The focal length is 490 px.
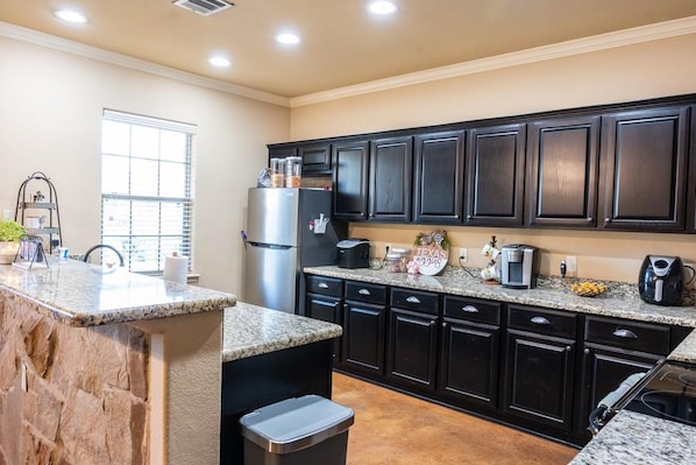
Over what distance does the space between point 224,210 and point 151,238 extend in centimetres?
77

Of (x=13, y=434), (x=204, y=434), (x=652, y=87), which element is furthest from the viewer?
(x=652, y=87)

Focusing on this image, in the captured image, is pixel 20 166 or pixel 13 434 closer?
pixel 13 434

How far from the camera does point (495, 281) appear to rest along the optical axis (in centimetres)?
386

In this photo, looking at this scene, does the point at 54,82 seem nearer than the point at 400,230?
Yes

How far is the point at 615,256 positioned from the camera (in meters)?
3.45

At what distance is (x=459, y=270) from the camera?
423cm

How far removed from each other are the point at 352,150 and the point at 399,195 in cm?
71

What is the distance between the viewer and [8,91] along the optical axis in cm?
361

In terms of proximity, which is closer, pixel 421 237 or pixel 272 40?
pixel 272 40

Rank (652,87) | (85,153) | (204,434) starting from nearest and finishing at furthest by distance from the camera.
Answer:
1. (204,434)
2. (652,87)
3. (85,153)

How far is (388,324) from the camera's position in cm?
405

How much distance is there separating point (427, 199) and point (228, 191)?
6.98ft

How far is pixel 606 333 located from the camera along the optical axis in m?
2.94

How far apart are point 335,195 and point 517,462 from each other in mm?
2816

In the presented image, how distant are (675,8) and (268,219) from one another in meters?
3.50

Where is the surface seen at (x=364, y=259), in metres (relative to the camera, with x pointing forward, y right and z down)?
(4.75, 0.16, 0.26)

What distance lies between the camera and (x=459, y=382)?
3.61 m

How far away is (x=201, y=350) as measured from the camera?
1458mm

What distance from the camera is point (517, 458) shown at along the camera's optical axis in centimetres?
296

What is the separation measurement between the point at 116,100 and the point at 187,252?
59.1 inches

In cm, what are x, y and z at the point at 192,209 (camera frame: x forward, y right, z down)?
(481, -152, -23)

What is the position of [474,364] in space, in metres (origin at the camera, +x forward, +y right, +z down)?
(3.53, 0.91, 0.94)
